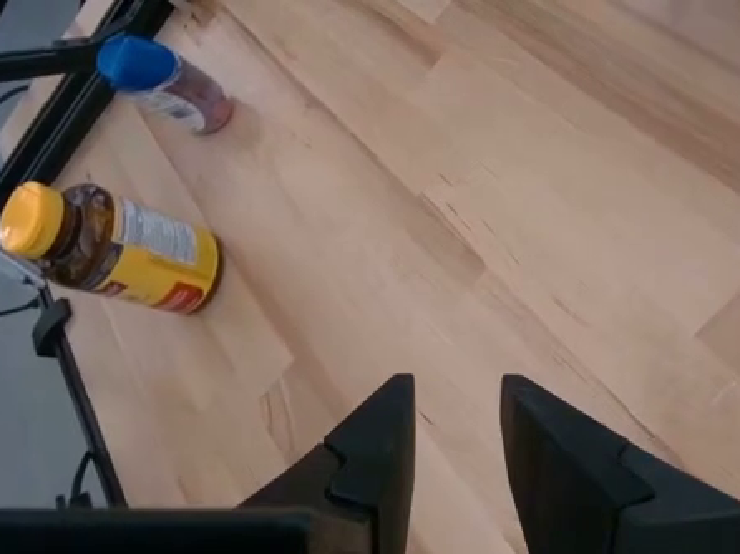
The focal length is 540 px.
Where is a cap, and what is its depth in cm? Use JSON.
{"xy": [30, 218], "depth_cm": 32.5}
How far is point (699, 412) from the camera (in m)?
0.25
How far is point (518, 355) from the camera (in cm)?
29.7
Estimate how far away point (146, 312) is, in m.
0.47
